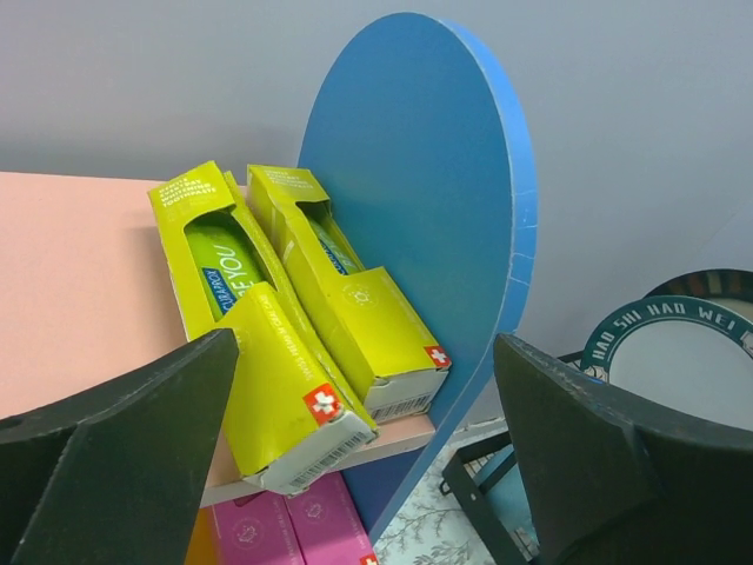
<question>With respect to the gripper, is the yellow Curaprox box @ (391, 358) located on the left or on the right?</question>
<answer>right</answer>
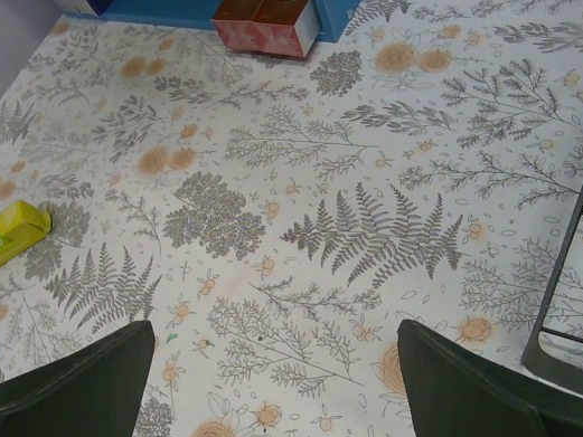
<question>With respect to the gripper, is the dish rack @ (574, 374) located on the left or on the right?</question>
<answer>right</answer>
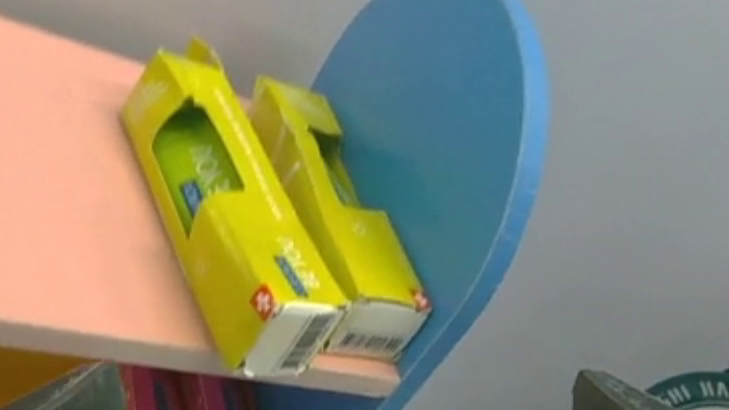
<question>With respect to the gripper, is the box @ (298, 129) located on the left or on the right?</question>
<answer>left</answer>
